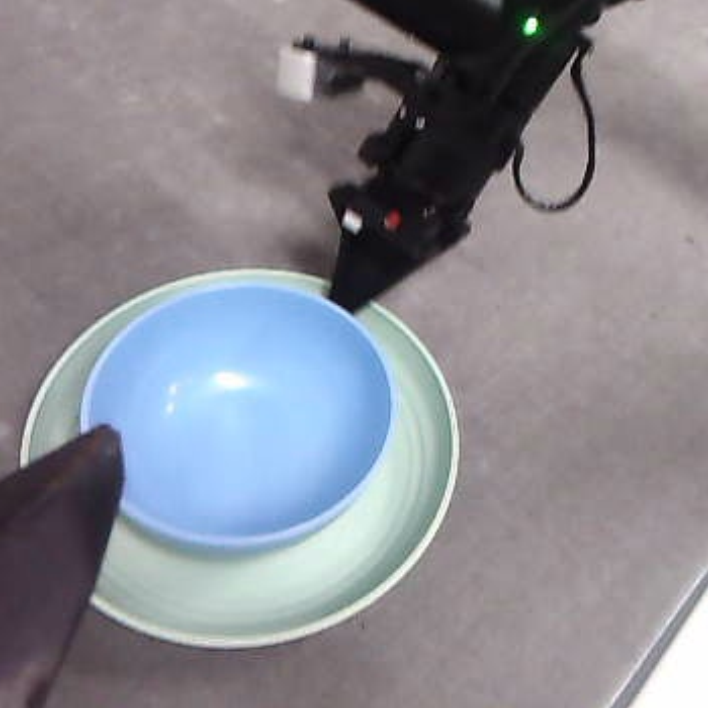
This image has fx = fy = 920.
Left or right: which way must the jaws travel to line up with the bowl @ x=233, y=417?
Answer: Left for the bowl @ x=233, y=417.
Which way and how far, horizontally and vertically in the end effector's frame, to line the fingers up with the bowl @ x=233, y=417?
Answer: It's 12.0 cm left and 18.5 cm down in the gripper's frame.
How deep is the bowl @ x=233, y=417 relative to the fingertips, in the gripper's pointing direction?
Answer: Approximately 30.0 cm.
